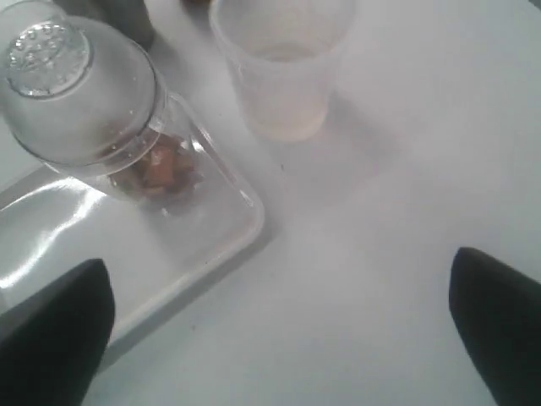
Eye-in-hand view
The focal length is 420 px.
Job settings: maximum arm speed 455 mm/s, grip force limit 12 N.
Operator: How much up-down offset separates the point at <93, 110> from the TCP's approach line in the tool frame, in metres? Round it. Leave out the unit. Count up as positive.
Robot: +0.03
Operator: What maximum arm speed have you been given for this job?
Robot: My maximum arm speed for this job is 455 mm/s.
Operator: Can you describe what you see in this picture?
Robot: Two dark gripper fingers reach over a pale surface holding a light tray, a clear cup with small brownish pieces at its rim, and a translucent plastic cup, with other items partly visible at the top edge.
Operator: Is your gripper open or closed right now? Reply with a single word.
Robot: Open
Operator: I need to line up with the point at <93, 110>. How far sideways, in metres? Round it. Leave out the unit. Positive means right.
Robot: -0.09
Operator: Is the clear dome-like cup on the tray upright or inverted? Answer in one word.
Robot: Inverted
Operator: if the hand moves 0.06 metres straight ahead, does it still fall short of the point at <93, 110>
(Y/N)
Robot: Y
